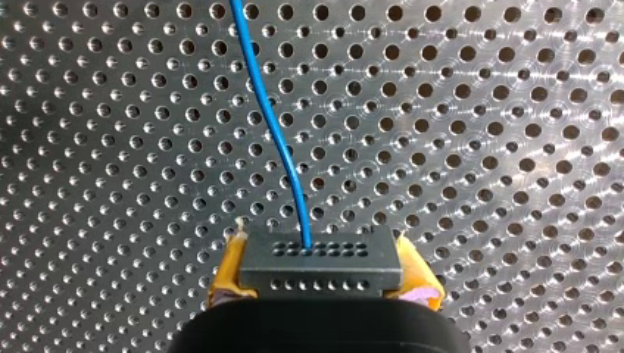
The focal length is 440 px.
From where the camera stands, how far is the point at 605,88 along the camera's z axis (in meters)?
0.235

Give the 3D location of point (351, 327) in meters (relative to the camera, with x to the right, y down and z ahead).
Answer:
(0.007, 0.024, 0.078)

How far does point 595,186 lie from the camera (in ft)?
0.829

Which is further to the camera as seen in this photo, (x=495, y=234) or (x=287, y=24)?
(x=495, y=234)

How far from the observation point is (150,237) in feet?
1.030

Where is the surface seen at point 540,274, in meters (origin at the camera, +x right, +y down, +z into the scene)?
(0.140, 0.053, 0.275)

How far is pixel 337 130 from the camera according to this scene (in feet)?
0.873

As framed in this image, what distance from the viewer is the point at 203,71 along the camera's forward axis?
0.882 feet

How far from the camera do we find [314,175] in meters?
0.278

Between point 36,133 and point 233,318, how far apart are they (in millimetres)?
288

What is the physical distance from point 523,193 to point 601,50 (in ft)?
0.281

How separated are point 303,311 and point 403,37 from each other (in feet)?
0.657

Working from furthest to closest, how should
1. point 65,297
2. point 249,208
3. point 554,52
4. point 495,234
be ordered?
point 65,297 → point 249,208 → point 495,234 → point 554,52

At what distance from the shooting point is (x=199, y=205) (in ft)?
0.990

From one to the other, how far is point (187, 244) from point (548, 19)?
25.9 centimetres

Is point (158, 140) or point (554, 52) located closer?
point (554, 52)

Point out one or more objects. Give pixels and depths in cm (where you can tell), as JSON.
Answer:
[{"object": "connector", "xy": [317, 258], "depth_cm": 10.9}, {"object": "perforated table", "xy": [515, 111], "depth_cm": 24.9}, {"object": "blue cable", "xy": [275, 125]}]

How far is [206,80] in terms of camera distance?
0.885ft
